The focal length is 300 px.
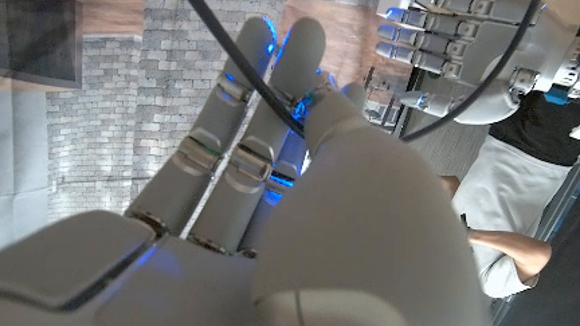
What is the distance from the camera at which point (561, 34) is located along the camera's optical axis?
0.995ft

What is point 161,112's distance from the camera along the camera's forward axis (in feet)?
2.029

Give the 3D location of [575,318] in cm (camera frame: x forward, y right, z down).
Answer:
(135.6, 143.1, 72.2)

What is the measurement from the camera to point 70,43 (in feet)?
1.625

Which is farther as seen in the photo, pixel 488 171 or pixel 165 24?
pixel 488 171

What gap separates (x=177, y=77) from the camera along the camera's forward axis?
0.612 metres

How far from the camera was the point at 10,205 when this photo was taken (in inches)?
20.46

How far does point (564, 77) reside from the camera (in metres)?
0.309

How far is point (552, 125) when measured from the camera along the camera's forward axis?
1.020m

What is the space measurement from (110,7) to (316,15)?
432mm

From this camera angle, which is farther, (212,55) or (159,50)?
(212,55)

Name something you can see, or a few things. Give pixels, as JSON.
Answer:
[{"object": "cable", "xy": [224, 42]}]

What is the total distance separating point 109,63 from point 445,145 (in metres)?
1.927

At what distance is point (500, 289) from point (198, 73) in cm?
127.0

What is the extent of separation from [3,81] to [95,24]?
149mm

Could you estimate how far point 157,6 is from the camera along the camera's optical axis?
21.56 inches

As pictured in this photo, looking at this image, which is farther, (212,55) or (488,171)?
(488,171)

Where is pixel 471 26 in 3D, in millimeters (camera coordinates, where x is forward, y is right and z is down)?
(343, 212, -146)
